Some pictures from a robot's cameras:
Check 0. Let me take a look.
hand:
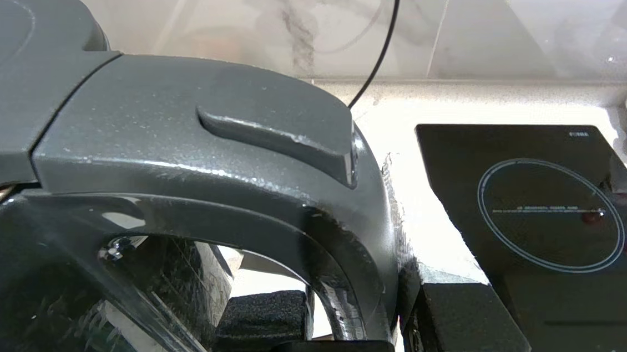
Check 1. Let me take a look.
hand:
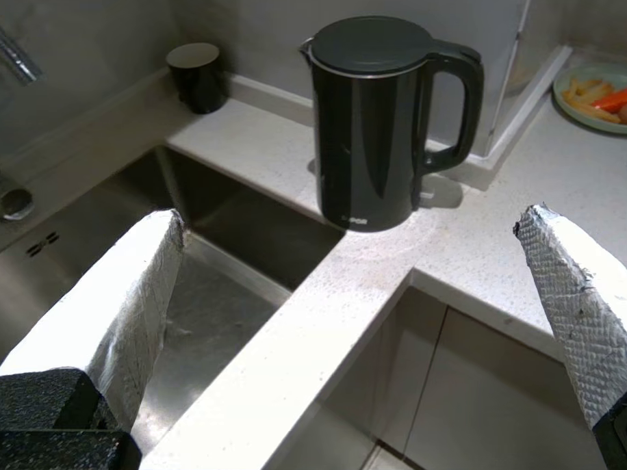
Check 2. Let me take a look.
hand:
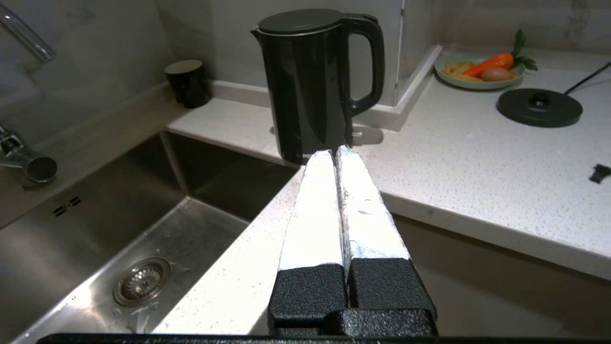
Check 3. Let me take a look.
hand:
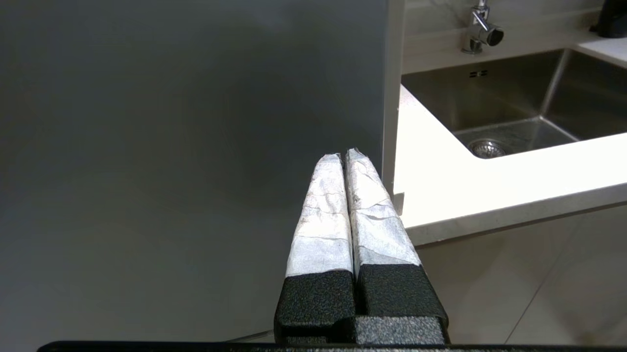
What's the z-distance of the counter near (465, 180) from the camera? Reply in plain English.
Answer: The camera depth at the counter near (465, 180) is 45.6 centimetres.
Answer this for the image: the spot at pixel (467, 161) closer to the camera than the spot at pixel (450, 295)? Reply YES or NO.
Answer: YES.
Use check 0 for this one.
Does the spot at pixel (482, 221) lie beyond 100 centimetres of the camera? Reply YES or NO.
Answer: NO.
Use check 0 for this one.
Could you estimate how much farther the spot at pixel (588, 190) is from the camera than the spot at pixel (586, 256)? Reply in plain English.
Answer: Relative to the camera, the spot at pixel (588, 190) is deeper than the spot at pixel (586, 256) by 7.1 centimetres.
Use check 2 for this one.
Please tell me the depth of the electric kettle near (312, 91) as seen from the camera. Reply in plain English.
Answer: Along the camera's viewing axis, the electric kettle near (312, 91) is 47.5 centimetres out.
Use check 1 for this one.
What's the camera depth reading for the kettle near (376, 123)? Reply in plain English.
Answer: The kettle near (376, 123) has a depth from the camera of 48.3 centimetres.
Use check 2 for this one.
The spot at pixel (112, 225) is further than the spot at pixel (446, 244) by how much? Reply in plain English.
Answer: Along the optical axis, the spot at pixel (112, 225) is offset behind the spot at pixel (446, 244) by 20.4 centimetres.
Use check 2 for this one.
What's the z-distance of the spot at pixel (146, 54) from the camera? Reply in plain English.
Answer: The camera is separated from the spot at pixel (146, 54) by 76.6 centimetres.
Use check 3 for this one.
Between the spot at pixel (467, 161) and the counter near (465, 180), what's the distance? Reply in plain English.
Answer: A string stretched from the spot at pixel (467, 161) to the counter near (465, 180) would measure 4.8 centimetres.
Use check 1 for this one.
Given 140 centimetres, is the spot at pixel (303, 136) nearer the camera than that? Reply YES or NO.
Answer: YES.
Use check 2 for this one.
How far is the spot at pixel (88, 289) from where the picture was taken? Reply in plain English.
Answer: The distance from the camera to the spot at pixel (88, 289) is 65.2 centimetres.
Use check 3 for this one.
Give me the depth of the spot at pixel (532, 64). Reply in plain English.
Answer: The spot at pixel (532, 64) is at a depth of 84.3 centimetres.
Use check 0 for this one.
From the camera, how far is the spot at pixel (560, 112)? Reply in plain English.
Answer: Seen from the camera, the spot at pixel (560, 112) lies at a depth of 63.0 centimetres.
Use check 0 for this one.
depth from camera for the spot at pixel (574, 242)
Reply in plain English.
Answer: Relative to the camera, the spot at pixel (574, 242) sits at a depth of 45.8 centimetres.
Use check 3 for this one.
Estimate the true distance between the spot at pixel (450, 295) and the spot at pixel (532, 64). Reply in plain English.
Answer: Taking depth into account, the spot at pixel (450, 295) and the spot at pixel (532, 64) are 68.0 centimetres apart.
